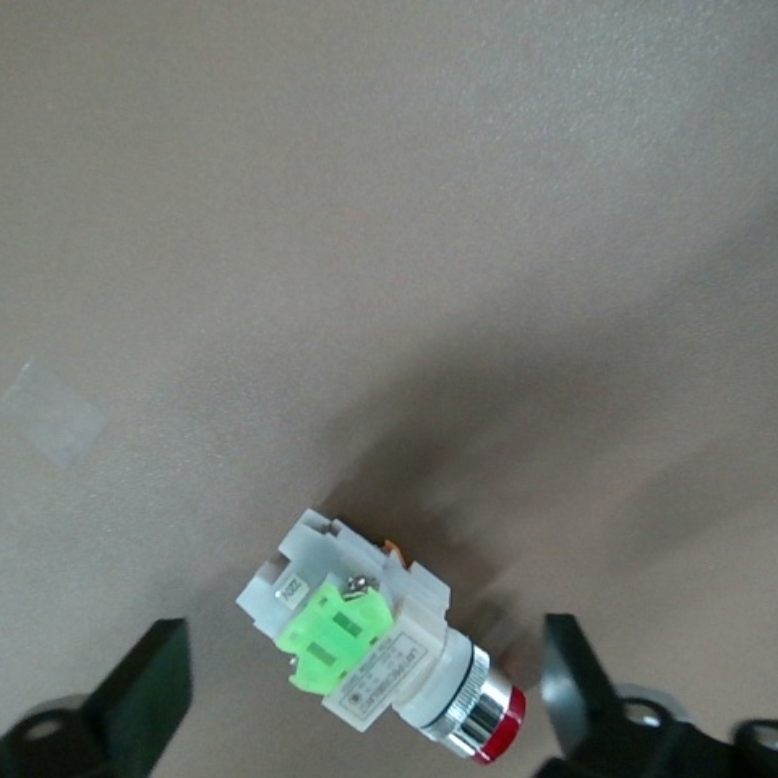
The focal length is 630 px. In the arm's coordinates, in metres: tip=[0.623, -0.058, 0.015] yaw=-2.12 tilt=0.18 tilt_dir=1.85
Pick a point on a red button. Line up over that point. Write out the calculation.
Red button: at (388, 647)
Where the gripper would land: (370, 633)
Gap right in the image: about 0.005 m
Gap up in the image: about -0.003 m
Image right, in the arm's axes = (cos(yaw), sin(yaw)) = (cos(-2.12), sin(-2.12)) = (-0.522, -0.853)
Image up, in the arm's axes = (-sin(yaw), cos(yaw)) = (0.853, -0.522)
Move = gap right * image right + gap up * image up = 0.005 * (-0.522, -0.853) + (-0.003) * (0.853, -0.522) = (-0.005, -0.003) m
Goal = tip + move = (0.623, -0.058) + (-0.005, -0.003) = (0.618, -0.061) m
Distance to move = sqrt((-0.005)^2 + (-0.003)^2) = 0.006 m
Already lined up (within 0.02 m)? 0.006 < 0.02, so yes
